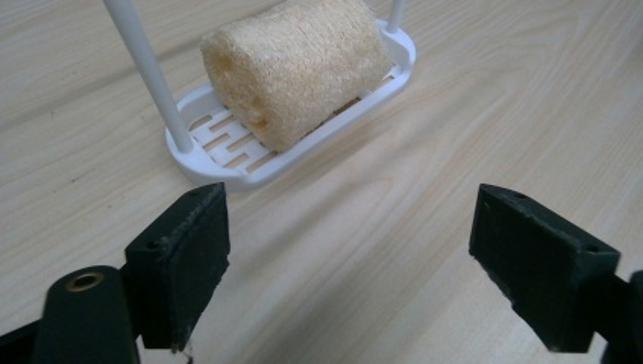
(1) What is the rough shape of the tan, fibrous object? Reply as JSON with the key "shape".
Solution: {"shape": "cylinder"}
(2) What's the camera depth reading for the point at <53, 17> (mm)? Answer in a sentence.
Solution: The camera is 234 millimeters from the point at <53, 17>.
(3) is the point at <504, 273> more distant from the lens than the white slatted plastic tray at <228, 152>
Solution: No.
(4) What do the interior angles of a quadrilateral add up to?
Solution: 360 degrees
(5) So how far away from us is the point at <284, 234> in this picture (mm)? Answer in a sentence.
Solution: Its depth is about 161 millimeters.
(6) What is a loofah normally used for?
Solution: It is normally used for scrubbing the skin while washing.
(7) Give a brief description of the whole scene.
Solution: A pale wood-grain surface fills the view, with a white plastic holder near the top carrying a beige, fibrous loofah. Two black gripper fingers reach in from the lower left and right, with nothing held between them.
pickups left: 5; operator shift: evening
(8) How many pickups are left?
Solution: 5 pickups
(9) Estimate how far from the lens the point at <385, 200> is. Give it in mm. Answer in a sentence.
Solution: I'd estimate 173 millimeters.
